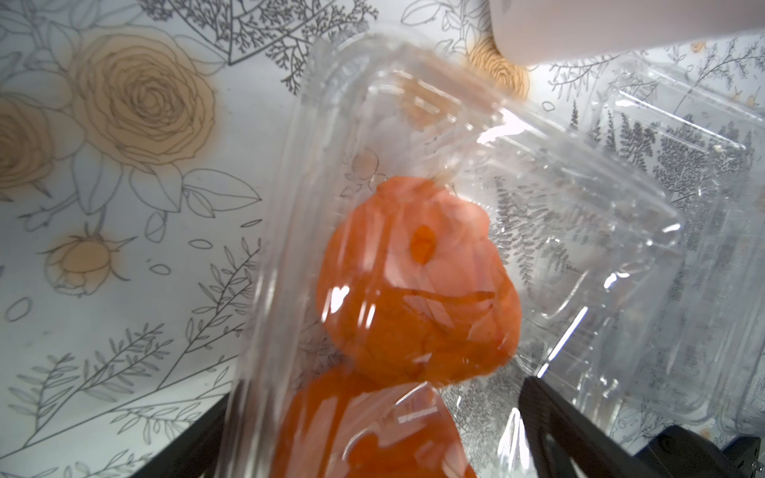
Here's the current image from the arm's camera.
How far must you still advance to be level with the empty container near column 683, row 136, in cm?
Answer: About 14.0 cm
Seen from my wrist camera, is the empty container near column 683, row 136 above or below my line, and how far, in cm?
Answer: Up by 6.2 cm
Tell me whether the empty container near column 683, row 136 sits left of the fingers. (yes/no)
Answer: No
